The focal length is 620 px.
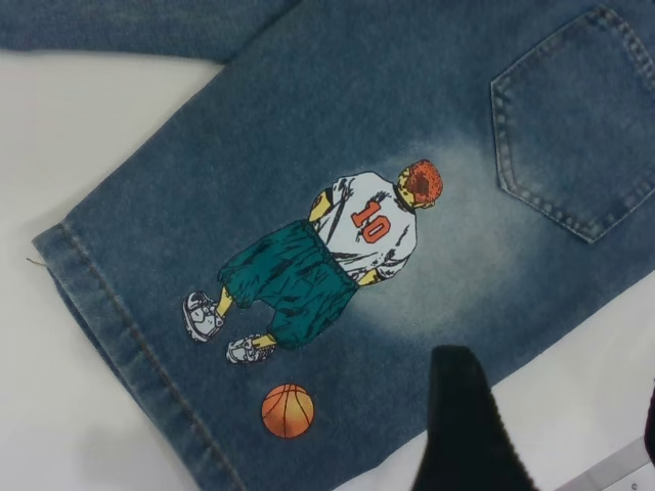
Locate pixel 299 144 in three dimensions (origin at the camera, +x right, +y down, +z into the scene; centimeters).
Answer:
(-2.0, -6.3, 36.1)

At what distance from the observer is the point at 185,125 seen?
1.154 ft

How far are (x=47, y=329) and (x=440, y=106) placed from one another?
10.06 inches

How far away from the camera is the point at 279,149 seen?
358 mm

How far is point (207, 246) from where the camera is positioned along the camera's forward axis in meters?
0.347

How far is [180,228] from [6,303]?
0.094 meters

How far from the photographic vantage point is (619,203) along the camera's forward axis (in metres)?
0.395

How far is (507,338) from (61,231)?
256 millimetres

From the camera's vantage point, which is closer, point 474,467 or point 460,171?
point 474,467

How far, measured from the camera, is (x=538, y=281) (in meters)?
0.384

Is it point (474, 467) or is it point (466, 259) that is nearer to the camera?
point (474, 467)

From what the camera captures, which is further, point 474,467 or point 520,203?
point 520,203

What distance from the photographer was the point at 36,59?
339mm

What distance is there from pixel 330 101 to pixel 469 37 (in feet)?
0.330

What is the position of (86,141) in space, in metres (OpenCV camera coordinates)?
(-0.134, -0.060, 0.341)

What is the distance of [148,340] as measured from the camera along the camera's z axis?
334 mm

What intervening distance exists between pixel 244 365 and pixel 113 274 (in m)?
0.085

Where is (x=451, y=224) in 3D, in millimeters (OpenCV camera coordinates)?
(71, -17, 378)

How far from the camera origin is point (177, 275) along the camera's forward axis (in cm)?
34.2

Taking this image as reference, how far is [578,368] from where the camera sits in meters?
0.398

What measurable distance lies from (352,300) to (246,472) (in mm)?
110
